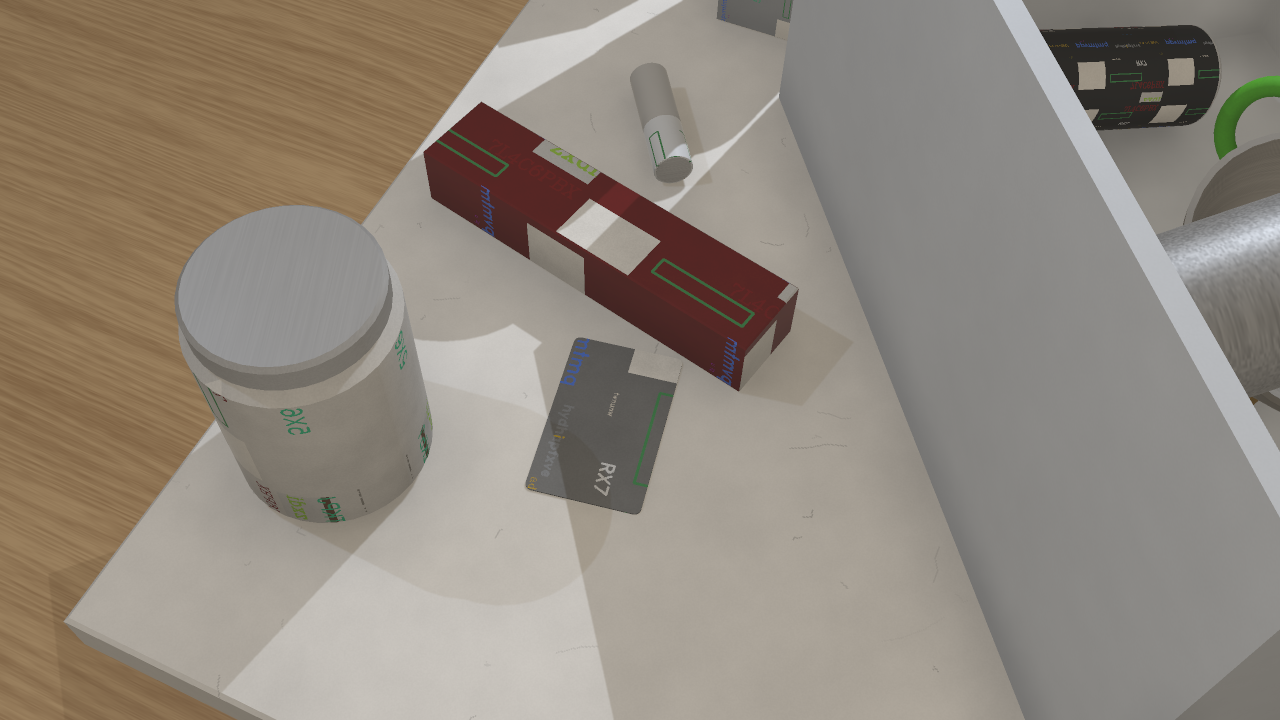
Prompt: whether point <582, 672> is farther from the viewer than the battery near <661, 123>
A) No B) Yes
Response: A

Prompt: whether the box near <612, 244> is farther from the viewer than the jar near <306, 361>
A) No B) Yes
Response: B

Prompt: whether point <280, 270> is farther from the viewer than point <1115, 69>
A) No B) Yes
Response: A

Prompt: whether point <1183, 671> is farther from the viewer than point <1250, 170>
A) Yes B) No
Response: B

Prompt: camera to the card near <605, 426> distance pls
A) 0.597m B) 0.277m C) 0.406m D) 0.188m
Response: A

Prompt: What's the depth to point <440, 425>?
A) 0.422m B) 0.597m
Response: B

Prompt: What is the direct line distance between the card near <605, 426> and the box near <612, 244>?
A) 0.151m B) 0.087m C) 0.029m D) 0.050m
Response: B

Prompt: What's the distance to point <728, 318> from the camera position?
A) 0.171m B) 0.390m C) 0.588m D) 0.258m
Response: C

